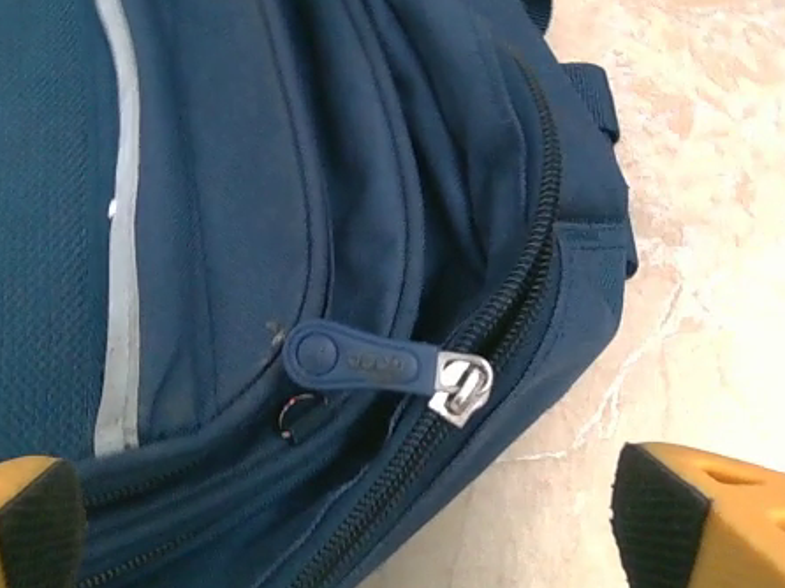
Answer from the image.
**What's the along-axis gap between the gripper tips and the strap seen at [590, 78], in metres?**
0.141

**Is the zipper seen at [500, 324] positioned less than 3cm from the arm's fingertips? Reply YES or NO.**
NO

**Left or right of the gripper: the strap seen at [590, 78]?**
right

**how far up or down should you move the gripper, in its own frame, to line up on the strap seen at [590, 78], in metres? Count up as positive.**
0.021

